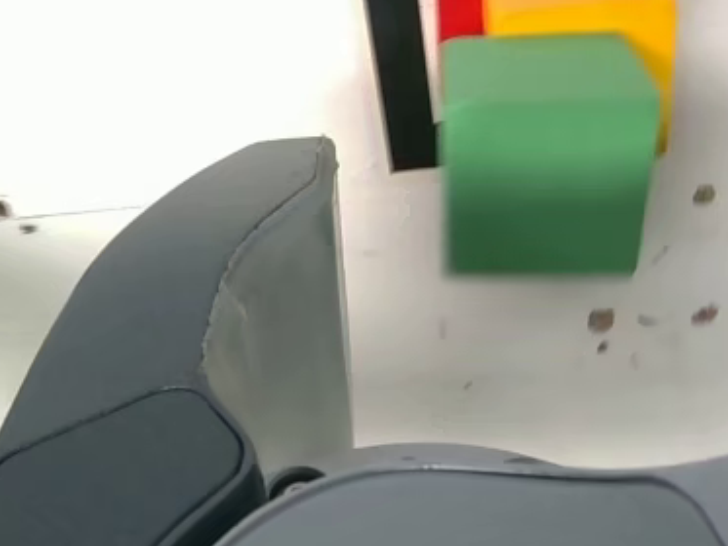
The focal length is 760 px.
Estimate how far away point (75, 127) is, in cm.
29.1
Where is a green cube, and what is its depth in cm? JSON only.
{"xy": [551, 125], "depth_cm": 14.2}
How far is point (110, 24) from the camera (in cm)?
26.8
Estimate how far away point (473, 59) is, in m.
0.16
